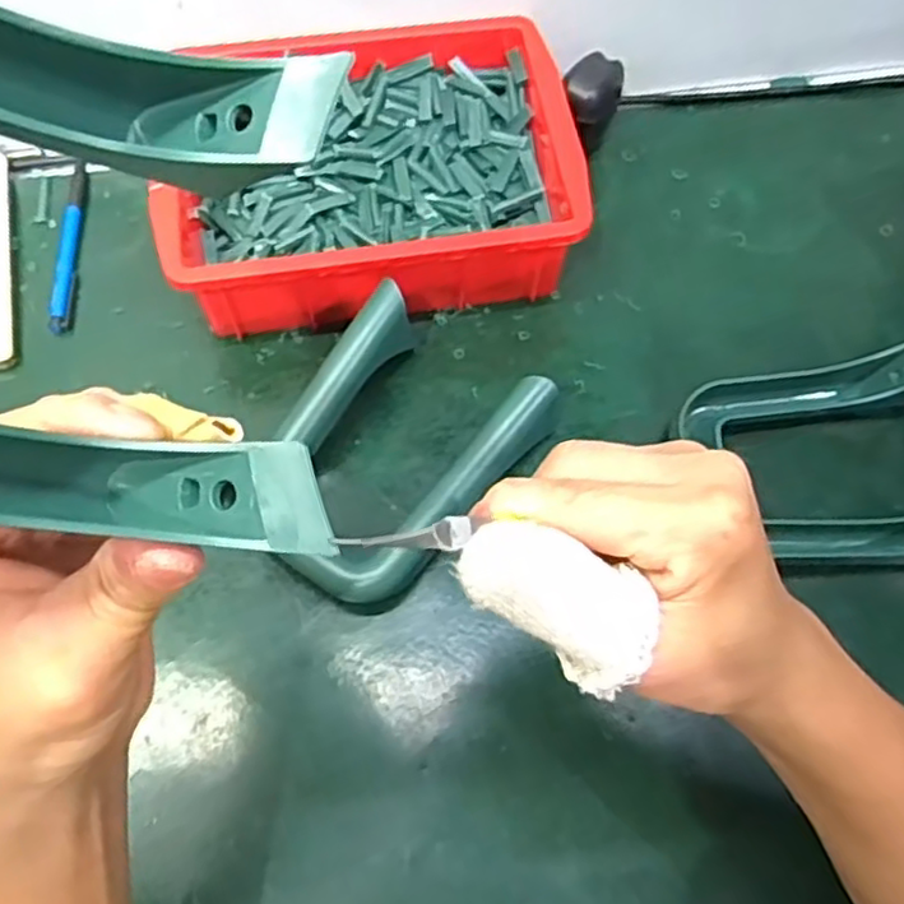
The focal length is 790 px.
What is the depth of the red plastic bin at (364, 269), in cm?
51.5
